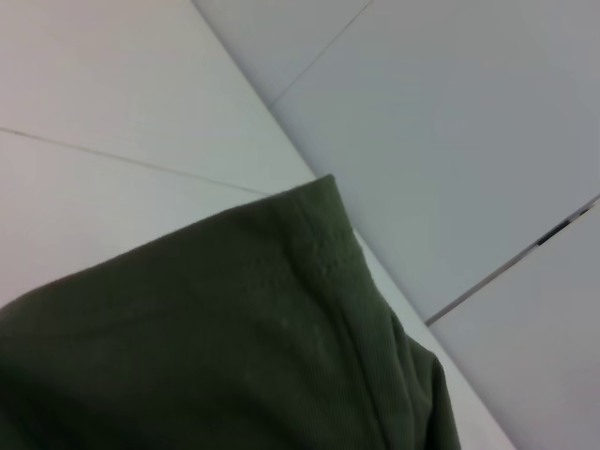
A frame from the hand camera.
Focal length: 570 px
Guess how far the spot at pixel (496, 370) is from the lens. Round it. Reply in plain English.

Roughly 25 inches.

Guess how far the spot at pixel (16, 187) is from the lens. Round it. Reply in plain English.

Roughly 12 inches.

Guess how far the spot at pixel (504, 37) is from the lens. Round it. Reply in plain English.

Roughly 26 inches.

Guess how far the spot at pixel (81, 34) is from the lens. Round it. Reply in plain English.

Roughly 20 inches.

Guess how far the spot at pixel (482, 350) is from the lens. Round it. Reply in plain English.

Roughly 25 inches.

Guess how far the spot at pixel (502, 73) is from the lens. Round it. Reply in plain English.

Roughly 26 inches.

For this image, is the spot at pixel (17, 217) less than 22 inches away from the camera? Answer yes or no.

Yes

